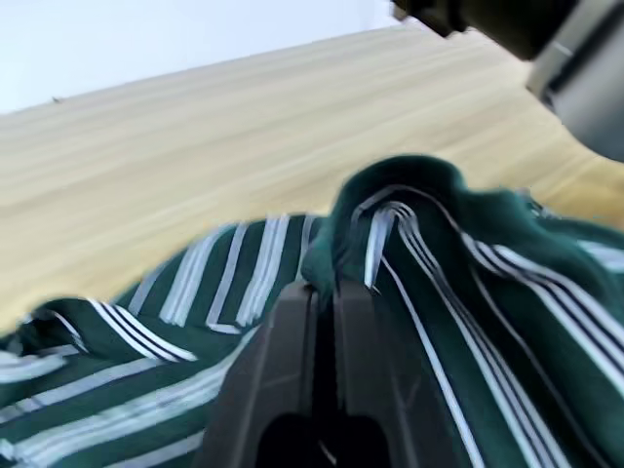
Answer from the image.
Need to know the nearer one: the spot at pixel x=401, y=241 or the spot at pixel x=315, y=282. Use a full sentence.
Answer:
The spot at pixel x=401, y=241 and the spot at pixel x=315, y=282 differ in depth, and the closer of them is the spot at pixel x=315, y=282.
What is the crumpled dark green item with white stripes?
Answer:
A piece of striped fabric
Depth-wise, which is further back, the cloth at pixel x=389, y=209 or the spot at pixel x=190, y=213? Use a full sentence.
Answer:
Between the cloth at pixel x=389, y=209 and the spot at pixel x=190, y=213, the one lying at greater depth is the spot at pixel x=190, y=213.
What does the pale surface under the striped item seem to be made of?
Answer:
Light-coloured wood
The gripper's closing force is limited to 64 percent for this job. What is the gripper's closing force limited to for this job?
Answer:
The closing force is limited to 64 percent.
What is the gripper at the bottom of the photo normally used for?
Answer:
It is used for grasping and holding objects.
The spot at pixel x=36, y=423 is how far from the camera? A rough figure will do. Use a full sentence.
Answer:
The spot at pixel x=36, y=423 lies at roughly 11 centimetres from the camera.
